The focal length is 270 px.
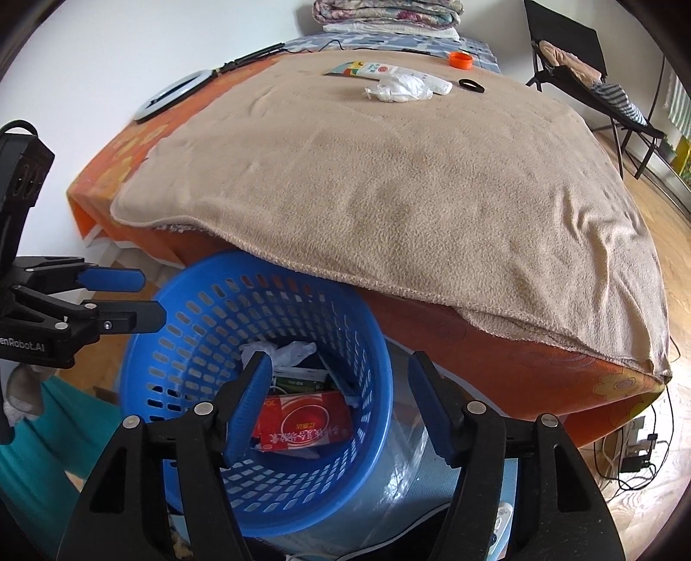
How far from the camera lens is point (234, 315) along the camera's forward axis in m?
0.308

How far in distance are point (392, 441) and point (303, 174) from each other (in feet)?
1.237

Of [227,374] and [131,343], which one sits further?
[227,374]

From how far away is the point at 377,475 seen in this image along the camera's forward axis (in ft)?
1.056

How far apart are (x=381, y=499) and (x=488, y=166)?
442mm

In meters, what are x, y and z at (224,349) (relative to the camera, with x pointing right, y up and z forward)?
(-0.157, -0.085, 0.332)

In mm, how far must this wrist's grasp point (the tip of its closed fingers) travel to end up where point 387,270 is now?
57

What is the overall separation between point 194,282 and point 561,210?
34.8 cm

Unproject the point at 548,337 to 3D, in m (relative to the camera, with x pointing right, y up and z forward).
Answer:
(0.125, -0.031, 0.122)

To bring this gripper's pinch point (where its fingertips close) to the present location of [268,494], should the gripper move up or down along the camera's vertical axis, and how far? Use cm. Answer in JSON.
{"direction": "down", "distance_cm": 16.7}

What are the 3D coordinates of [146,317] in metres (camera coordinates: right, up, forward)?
(-0.108, -0.017, 0.119)

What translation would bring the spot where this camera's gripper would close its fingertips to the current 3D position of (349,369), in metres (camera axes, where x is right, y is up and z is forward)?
(0.013, -0.081, 0.239)

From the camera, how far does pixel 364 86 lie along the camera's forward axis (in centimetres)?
28.2

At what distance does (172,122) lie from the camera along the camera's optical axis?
0.351 meters

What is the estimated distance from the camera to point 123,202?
0.755ft

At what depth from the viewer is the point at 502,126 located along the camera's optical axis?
222 mm

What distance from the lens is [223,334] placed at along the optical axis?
12.47 inches

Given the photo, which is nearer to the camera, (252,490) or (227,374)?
(252,490)

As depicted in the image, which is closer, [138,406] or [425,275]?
[425,275]

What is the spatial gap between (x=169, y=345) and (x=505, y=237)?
1.077ft

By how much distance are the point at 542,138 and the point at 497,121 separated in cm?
6.6

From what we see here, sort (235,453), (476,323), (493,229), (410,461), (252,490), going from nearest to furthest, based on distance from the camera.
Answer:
1. (235,453)
2. (476,323)
3. (493,229)
4. (252,490)
5. (410,461)

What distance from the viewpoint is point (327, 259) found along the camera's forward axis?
6.22 inches

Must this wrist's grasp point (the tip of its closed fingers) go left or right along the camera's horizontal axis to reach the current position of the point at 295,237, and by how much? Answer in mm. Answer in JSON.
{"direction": "left", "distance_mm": 29}

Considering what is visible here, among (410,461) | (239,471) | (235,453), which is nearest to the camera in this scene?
(235,453)

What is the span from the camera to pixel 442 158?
0.619 feet

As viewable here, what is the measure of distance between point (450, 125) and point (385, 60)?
0.946ft
